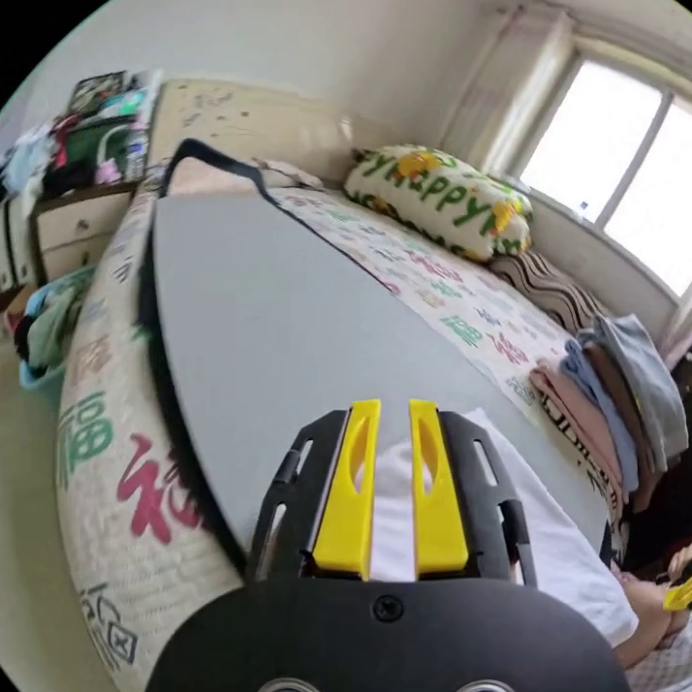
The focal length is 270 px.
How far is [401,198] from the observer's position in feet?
5.003

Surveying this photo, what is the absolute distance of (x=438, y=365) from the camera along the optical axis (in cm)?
47.0

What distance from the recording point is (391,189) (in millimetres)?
1546

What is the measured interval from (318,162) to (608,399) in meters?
2.200

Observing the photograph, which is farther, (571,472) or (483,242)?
(483,242)

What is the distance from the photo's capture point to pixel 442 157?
146.2cm

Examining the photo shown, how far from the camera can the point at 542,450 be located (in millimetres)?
366

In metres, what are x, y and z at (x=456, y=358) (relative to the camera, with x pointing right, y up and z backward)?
(0.220, -0.020, -0.512)

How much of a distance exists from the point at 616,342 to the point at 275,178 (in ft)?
5.652

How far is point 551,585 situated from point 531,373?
521mm

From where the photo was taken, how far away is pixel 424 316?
2.100ft

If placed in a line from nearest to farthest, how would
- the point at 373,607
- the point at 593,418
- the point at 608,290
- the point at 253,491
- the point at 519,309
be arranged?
1. the point at 373,607
2. the point at 253,491
3. the point at 593,418
4. the point at 519,309
5. the point at 608,290

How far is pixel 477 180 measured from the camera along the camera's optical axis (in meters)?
1.320

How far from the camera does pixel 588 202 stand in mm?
1326

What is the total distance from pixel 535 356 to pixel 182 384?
0.856 meters

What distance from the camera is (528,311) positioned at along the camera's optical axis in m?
1.071

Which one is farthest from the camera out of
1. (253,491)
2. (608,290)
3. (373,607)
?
(608,290)

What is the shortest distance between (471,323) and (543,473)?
465 mm

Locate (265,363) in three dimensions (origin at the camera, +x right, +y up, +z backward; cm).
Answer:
(-10.9, -2.2, -36.1)

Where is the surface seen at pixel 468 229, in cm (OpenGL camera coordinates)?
(63.3, 65.9, -132.8)

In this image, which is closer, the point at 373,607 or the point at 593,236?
the point at 373,607

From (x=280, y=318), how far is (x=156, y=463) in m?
0.289

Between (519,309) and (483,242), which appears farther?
(483,242)
